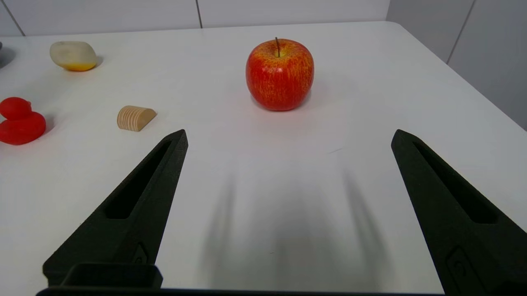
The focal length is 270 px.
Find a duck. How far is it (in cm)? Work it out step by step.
Location: (20, 121)
Edge pixels: (23, 99), (23, 144)
Size in the image = 144 − 99 = 45 px
Physical size ≈ 5.0 cm
Distance = focal length × physical size ÷ size in the image = 270 × 5.0 ÷ 45 = 30.0 cm
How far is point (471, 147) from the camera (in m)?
0.258
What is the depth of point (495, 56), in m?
0.708
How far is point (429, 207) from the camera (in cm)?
9.5
